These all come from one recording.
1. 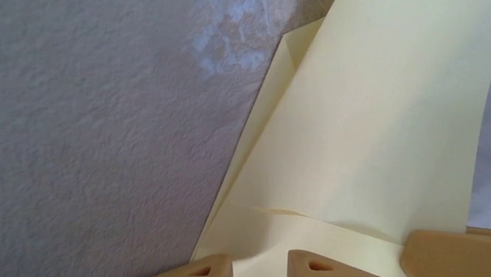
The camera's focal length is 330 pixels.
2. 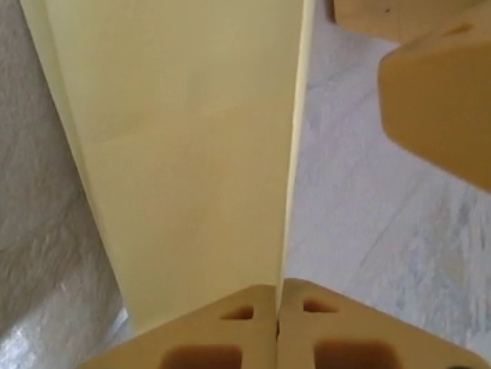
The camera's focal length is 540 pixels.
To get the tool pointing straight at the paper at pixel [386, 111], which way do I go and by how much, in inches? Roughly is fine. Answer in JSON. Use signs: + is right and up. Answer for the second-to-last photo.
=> {"right_in": 2, "up_in": 1}
